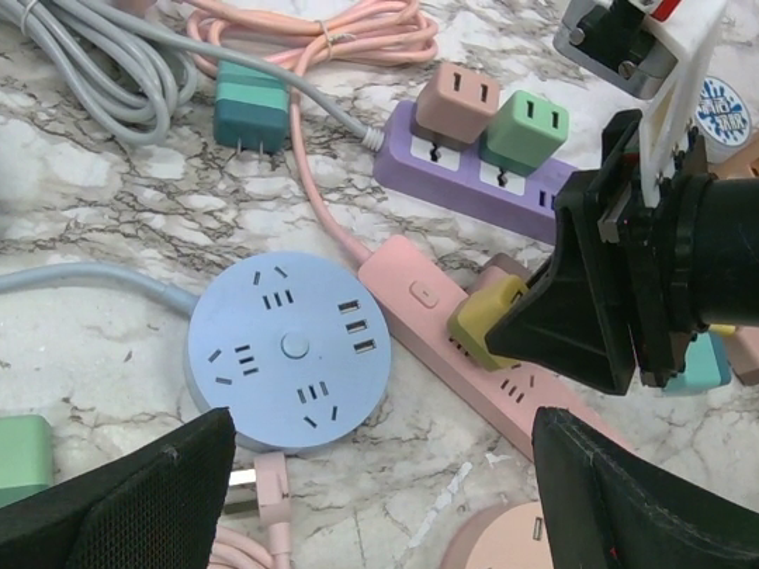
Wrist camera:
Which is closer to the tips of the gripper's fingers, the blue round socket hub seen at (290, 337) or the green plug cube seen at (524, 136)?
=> the blue round socket hub
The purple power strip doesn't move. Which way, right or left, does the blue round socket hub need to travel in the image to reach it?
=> right
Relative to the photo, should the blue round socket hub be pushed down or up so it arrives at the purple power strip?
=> up
